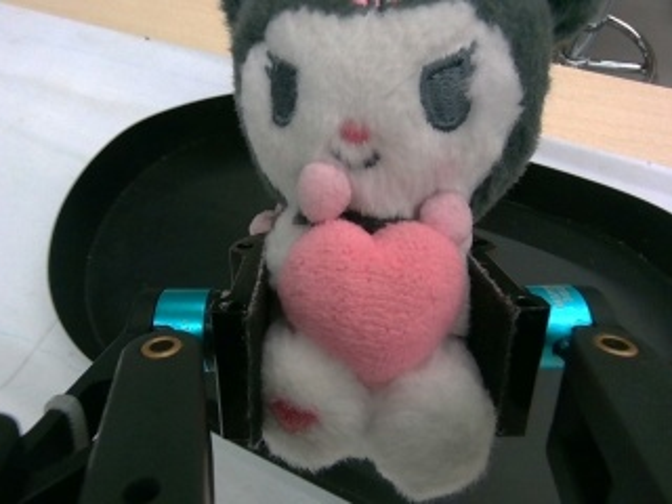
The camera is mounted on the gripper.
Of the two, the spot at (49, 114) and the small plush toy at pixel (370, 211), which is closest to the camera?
Of the small plush toy at pixel (370, 211) and the spot at (49, 114), the one nearer the lens is the small plush toy at pixel (370, 211).
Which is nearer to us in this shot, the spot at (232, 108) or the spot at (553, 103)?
Checking the spot at (232, 108) against the spot at (553, 103), the one with less depth is the spot at (232, 108).
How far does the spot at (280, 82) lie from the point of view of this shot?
From the lens, the spot at (280, 82) is about 2.9 in away.
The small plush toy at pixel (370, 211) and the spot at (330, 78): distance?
The estimated distance from the spot at (330, 78) to the small plush toy at pixel (370, 211) is 0.9 in.
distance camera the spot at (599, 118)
In camera coordinates, the spot at (599, 118) has a depth of 10.8 in.
